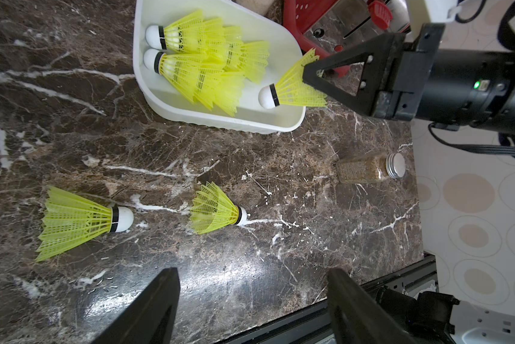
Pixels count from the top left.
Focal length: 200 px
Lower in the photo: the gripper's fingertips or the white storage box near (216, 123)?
the gripper's fingertips
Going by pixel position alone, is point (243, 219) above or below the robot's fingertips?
above
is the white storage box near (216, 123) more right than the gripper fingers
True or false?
false
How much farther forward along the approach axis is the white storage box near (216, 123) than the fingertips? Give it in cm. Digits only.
20.2
